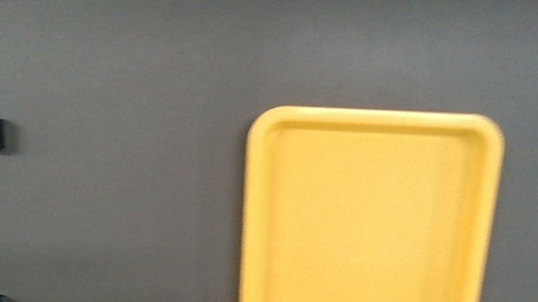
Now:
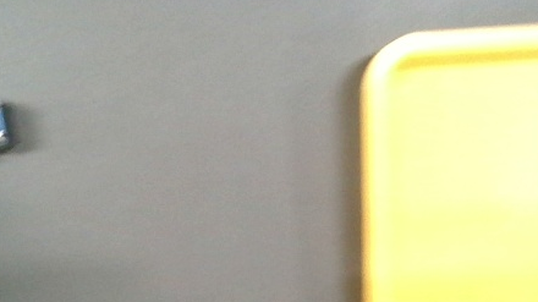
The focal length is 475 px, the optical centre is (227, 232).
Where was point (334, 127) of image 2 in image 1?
[233, 164]
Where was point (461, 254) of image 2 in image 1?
[325, 273]
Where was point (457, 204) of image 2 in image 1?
[324, 234]
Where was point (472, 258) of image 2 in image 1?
[334, 277]
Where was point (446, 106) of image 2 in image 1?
[319, 159]
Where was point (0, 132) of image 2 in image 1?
out of view
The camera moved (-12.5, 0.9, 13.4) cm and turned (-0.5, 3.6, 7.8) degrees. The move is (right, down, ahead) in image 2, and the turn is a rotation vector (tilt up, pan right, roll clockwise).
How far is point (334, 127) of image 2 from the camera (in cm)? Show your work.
Match in image 1: (233, 164)
Lens distortion: small
Corrected for the turn = (233, 164) rotated by (0.5, -3.6, -7.8) degrees = (194, 161)
Shift in x = 194 - 334 = -140 px
Pixels from centre = 194 - 227 = -33 px
Depth = (focal length × move right - pixels from centre × move ahead) / shift = (475 × (-12.5) - (-33) × 13.4) / (-140) = (-5937.5 - (-442.2)) / (-140) = -5495.3 / (-140) = 39.3 cm
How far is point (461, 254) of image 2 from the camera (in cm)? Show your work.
Match in image 1: (325, 273)
Lens distortion: small
Corrected for the turn = (325, 273) rotated by (0.5, -3.6, -7.8) degrees = (299, 257)
Shift in x = 299 - 461 = -162 px
Pixels from centre = 299 - 227 = 72 px
Depth = (focal length × move right - pixels from centre × move ahead) / shift = (475 × (-12.5) - 72 × 13.4) / (-162) = (-5937.5 - 964.8) / (-162) = -6902.3 / (-162) = 42.6 cm
